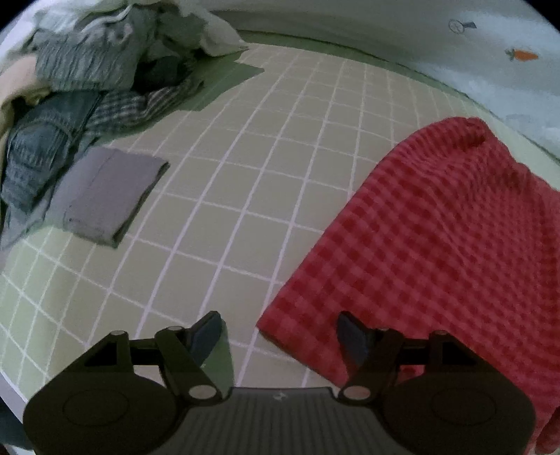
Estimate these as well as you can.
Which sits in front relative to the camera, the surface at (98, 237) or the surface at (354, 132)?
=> the surface at (98, 237)
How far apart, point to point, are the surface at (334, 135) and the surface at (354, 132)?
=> about 26 mm
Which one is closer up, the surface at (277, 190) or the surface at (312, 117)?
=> the surface at (277, 190)
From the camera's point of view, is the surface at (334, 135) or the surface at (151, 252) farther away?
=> the surface at (334, 135)
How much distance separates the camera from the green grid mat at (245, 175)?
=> about 214 mm
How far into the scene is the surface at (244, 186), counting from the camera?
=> about 208 mm
